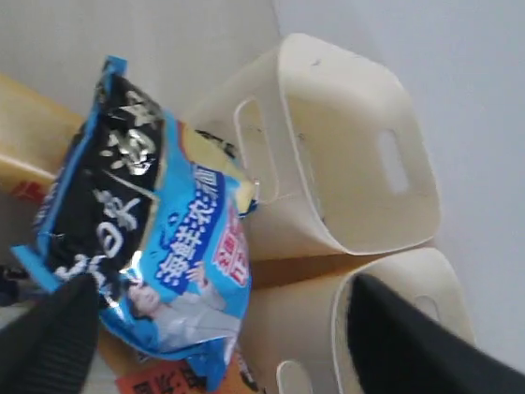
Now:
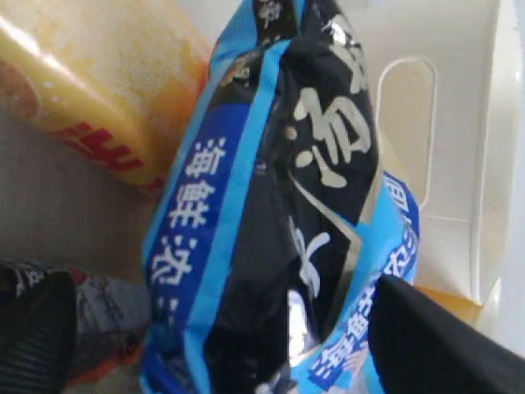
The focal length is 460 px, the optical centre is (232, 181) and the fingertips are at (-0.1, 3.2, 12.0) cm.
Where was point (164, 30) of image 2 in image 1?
[53, 123]
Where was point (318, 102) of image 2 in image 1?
[121, 135]
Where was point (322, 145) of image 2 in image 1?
[127, 155]
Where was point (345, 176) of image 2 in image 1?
[143, 168]
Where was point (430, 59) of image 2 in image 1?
[255, 96]
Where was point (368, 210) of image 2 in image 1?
[161, 182]
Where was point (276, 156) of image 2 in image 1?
[92, 164]
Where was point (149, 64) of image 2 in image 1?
[46, 142]
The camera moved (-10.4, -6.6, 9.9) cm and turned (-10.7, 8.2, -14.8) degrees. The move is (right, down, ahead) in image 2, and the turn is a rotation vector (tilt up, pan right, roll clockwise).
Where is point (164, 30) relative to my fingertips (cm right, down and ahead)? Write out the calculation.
Match in image 1: (53, 123)
Lens distortion: small
With the camera's turn undone = (53, 123) rotated by (10.7, -8.2, 14.8) degrees = (-4, -34)
Disparity in x = -4 − 164 = -168 px
Pixels from centre = -4 − 232 = -236 px
Depth = (focal length × move right − pixels from centre × move ahead) ÷ disparity = (460 × (-10.4) − (-236) × 9.9) ÷ (-168) = (-4784 − (-2336.4)) ÷ (-168) = -2447.6 ÷ (-168) = 14.6 cm
Right of the camera = (x − centre x) × depth ÷ focal length = (164 − 232) × 14.6 ÷ 460 = -2.2 cm
Down from the camera = (y − centre y) × depth ÷ focal length = (30 − 181) × 14.6 ÷ 460 = -4.8 cm
Offset = (right, down, depth) − fingertips = (-2.2, -4.8, 14.6) − (-0.1, 3.2, 12.0) = (-2.1, -8.0, 2.6) cm
Between the fingers? no
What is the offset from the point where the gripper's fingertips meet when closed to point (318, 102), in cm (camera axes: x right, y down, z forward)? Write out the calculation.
Match in image 1: (121, 135)
Lens distortion: small
With the camera's turn undone = (121, 135) rotated by (10.7, -8.2, 14.8) degrees = (71, 3)
Disparity in x = 71 − 318 = -247 px
Pixels from centre = 71 − 232 = -161 px
Depth = (focal length × move right − pixels from centre × move ahead) ÷ disparity = (460 × (-10.4) − (-161) × 9.9) ÷ (-247) = (-4784 − (-1593.9)) ÷ (-247) = -3190.1 ÷ (-247) = 12.9 cm
Right of the camera = (x − centre x) × depth ÷ focal length = (318 − 232) × 12.9 ÷ 460 = 2.4 cm
Down from the camera = (y − centre y) × depth ÷ focal length = (102 − 181) × 12.9 ÷ 460 = -2.2 cm
Offset = (right, down, depth) − fingertips = (2.4, -2.2, 12.9) − (-0.1, 3.2, 12.0) = (2.5, -5.4, 0.9) cm
Between the fingers? no
